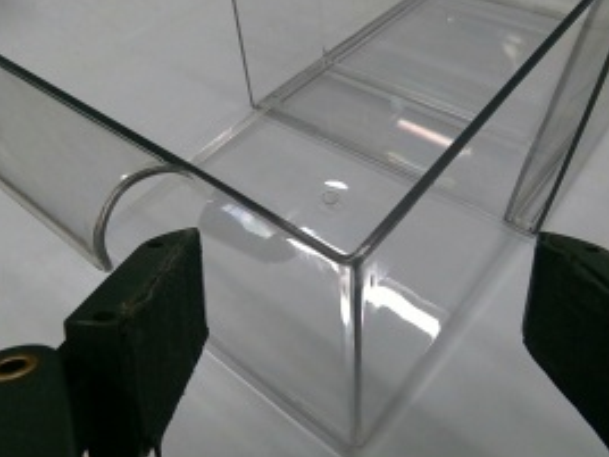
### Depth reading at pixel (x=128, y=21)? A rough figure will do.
It's 13 inches away.

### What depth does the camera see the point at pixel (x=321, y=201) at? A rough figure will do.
Somewhere near 9 inches.

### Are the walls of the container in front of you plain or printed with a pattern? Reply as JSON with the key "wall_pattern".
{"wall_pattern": "plain"}

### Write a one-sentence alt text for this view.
A clear plastic container with straight walls sits on a pale surface, with dark gripper fingers on either side of the view.

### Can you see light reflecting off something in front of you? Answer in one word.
Yes

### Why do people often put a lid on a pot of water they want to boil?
To heat it faster

